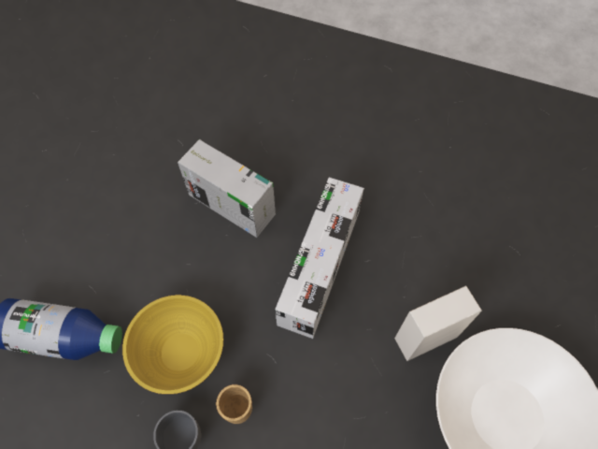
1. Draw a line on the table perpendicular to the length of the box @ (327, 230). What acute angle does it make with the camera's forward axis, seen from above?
70 deg
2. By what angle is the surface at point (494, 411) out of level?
0 deg
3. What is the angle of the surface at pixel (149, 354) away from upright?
45 deg
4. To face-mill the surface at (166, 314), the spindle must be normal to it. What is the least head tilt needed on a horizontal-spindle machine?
37 deg
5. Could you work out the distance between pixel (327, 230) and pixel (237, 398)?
22 cm
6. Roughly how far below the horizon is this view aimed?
63 deg
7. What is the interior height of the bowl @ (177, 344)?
4 cm
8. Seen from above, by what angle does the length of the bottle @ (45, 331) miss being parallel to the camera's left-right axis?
8 deg
